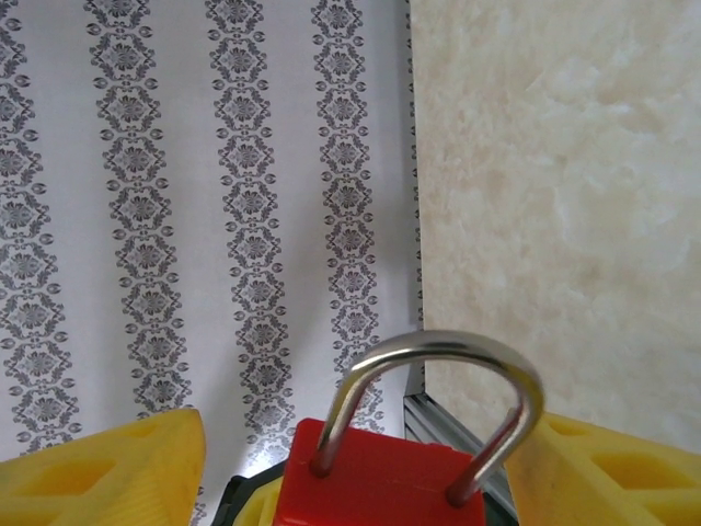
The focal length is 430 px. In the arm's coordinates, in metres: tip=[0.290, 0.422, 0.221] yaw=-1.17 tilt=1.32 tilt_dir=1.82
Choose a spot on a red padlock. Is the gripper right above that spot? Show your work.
Red padlock: pixel (383, 482)
Going straight down, the gripper lands at: (353, 430)
Offset right in the image ≈ 0.012 m
Offset up in the image ≈ -0.003 m
Image right, in the arm's axes = (cos(yaw), sin(yaw)) = (cos(-1.17), sin(-1.17)) = (0.390, -0.921)
Image up, in the arm's axes = (-sin(yaw), cos(yaw)) = (0.921, 0.390)
Move = offset right * image right + offset up * image up = 0.012 * (0.390, -0.921) + (-0.003) * (0.921, 0.390) = (0.002, -0.012) m
New position = tip + move = (0.290, 0.422) + (0.002, -0.012) = (0.292, 0.410) m
Distance to move = sqrt(0.002^2 + (-0.012)^2) = 0.012 m
Lined up (within 0.02 m)? 0.012 < 0.02, so yes
